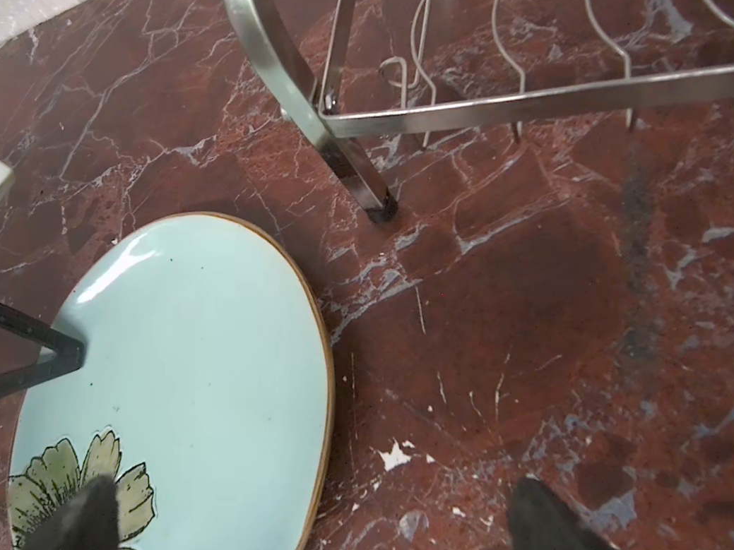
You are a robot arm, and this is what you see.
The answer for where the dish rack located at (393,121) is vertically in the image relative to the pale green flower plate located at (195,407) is up.
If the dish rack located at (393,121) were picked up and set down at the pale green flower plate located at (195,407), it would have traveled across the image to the left.
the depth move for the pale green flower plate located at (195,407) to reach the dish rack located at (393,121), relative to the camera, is closer
